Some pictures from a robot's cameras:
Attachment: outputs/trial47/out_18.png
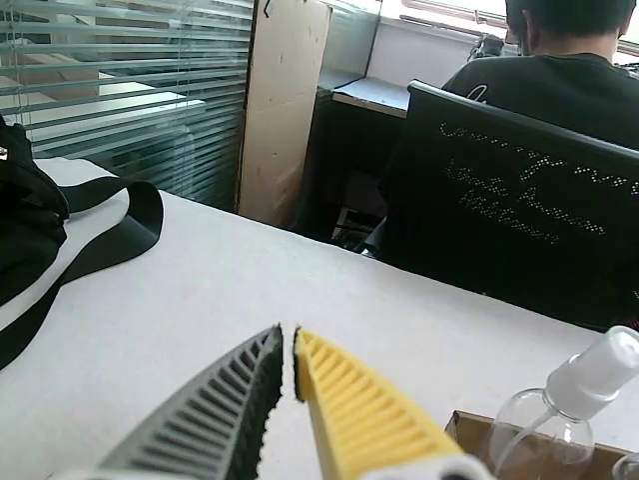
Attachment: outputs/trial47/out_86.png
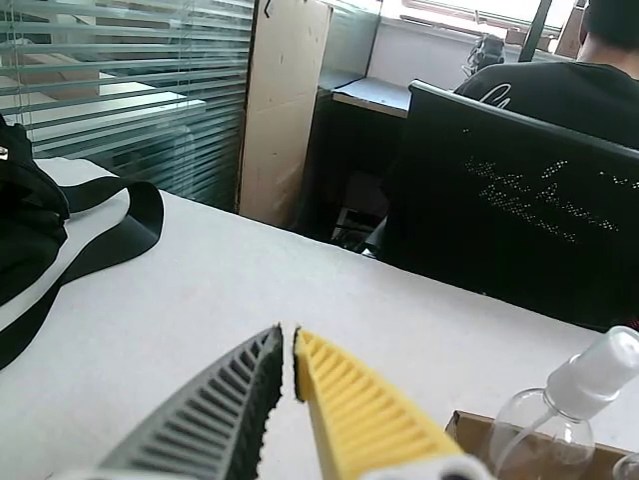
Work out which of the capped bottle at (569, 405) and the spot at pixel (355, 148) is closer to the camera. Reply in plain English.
Between the spot at pixel (355, 148) and the capped bottle at (569, 405), the nearer to the camera turns out to be the capped bottle at (569, 405).
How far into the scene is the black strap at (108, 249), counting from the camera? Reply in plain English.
Relative to the camera, the black strap at (108, 249) sits at a depth of 0.441 meters.
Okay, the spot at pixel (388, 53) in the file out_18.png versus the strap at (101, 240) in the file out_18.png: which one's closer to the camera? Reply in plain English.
Between the spot at pixel (388, 53) in the file out_18.png and the strap at (101, 240) in the file out_18.png, the one more in the foreground is the strap at (101, 240) in the file out_18.png.
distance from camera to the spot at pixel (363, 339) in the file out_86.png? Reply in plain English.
Looking through the camera, the spot at pixel (363, 339) in the file out_86.png is about 0.408 meters away.
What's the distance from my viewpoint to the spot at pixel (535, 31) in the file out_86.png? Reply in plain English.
From the lens, the spot at pixel (535, 31) in the file out_86.png is about 1.657 meters away.
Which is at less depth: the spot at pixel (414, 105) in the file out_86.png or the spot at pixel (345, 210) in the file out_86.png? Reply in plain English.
Of the spot at pixel (414, 105) in the file out_86.png and the spot at pixel (345, 210) in the file out_86.png, nearest the camera position is the spot at pixel (414, 105) in the file out_86.png.
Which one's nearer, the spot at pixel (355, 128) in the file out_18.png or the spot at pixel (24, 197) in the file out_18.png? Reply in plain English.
Of the spot at pixel (355, 128) in the file out_18.png and the spot at pixel (24, 197) in the file out_18.png, the shallower in depth is the spot at pixel (24, 197) in the file out_18.png.
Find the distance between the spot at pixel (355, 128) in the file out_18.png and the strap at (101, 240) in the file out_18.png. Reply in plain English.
The estimated distance from the strap at (101, 240) in the file out_18.png to the spot at pixel (355, 128) in the file out_18.png is 1.629 meters.
